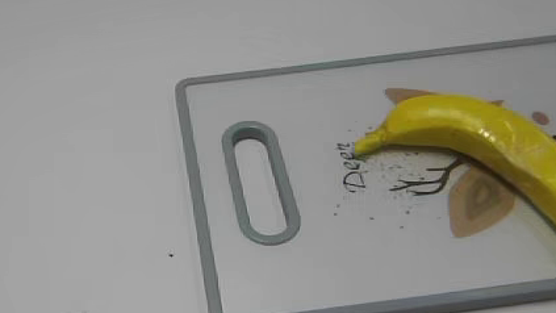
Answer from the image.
the handle width estimate	4 centimetres.
depth at the banana	42 centimetres.
